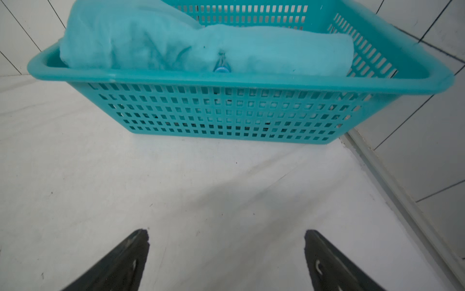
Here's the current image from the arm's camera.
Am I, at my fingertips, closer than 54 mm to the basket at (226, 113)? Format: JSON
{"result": false}
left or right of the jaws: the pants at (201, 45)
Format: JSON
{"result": "left"}
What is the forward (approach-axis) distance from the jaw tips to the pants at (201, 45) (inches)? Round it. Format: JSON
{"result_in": 4}
